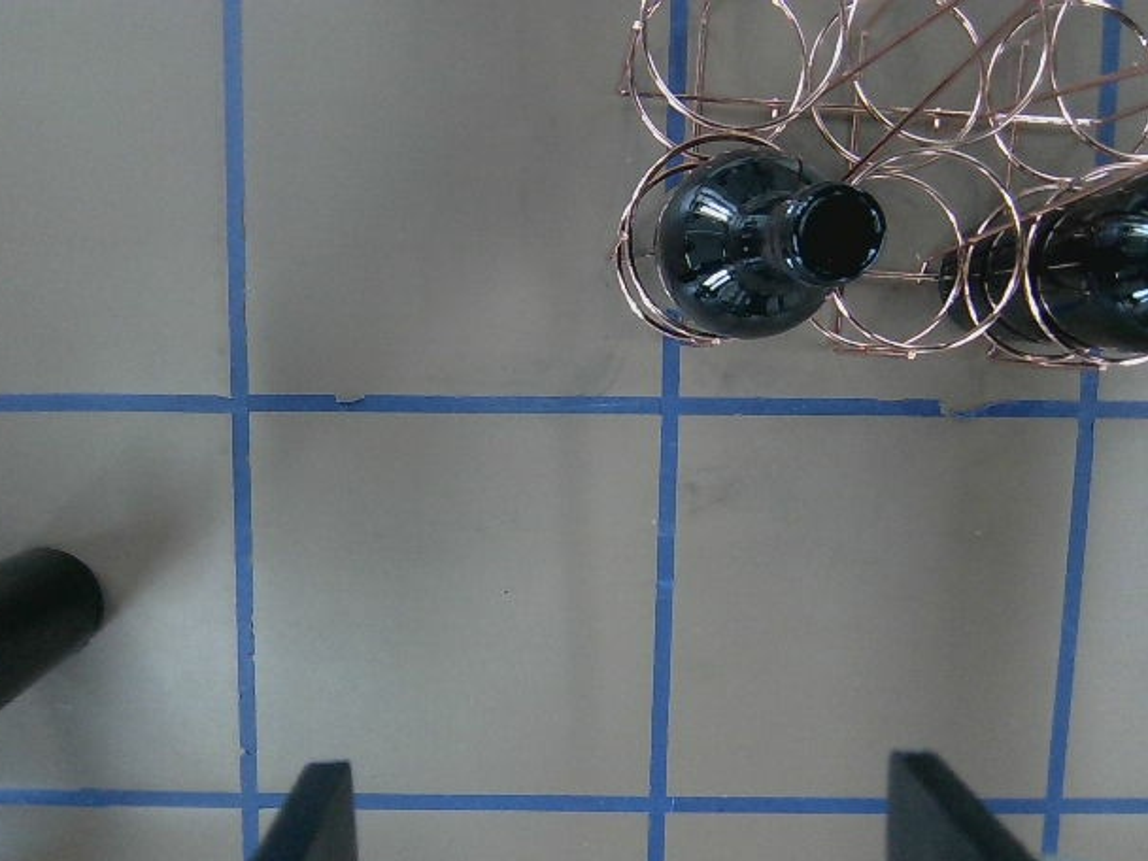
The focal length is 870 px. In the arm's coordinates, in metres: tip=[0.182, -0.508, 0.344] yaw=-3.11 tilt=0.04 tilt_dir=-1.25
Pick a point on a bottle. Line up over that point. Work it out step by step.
Bottle: at (758, 236)
Going straight down, the gripper lands at: (579, 521)
Gap right in the image ~ 0.057 m
Gap up in the image ~ 0.122 m
Image right, in the arm's axes = (cos(yaw), sin(yaw)) = (cos(-3.11), sin(-3.11)) = (-1.000, -0.032)
Image up, in the arm's axes = (-sin(yaw), cos(yaw)) = (0.032, -1.000)
Move = gap right * image right + gap up * image up = 0.057 * (-1.000, -0.032) + 0.122 * (0.032, -1.000) = (-0.053, -0.124) m
Goal = tip + move = (0.182, -0.508) + (-0.053, -0.124) = (0.129, -0.632) m
Distance to move = sqrt((-0.053)**2 + (-0.124)**2) = 0.135 m
Already lined up (within 0.02 m)? 0.135 >= 0.02, so no
